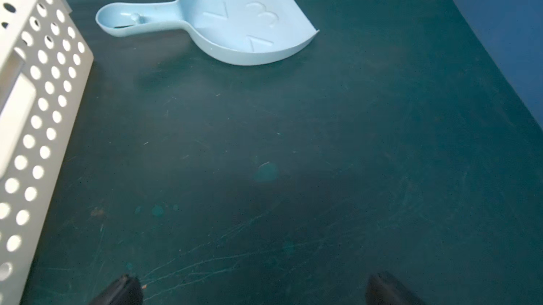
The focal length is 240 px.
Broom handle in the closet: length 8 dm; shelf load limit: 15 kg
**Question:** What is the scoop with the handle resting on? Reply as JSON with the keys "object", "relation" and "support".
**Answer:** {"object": "light blue dustpan", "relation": "on", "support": "dark green surface"}

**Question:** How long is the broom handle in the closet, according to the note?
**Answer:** The broom handle in the closet is 8 dm long.

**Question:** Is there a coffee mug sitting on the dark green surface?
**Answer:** No, there is no coffee mug on the surface.

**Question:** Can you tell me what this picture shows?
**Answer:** A light blue dustpan lies on a scratched dark green surface, with a white container full of round holes at the left edge and two dark gripper tips at the bottom.

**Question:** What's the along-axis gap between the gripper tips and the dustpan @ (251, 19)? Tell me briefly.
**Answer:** Roughly 240mm.

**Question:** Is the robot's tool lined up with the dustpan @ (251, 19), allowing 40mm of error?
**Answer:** No

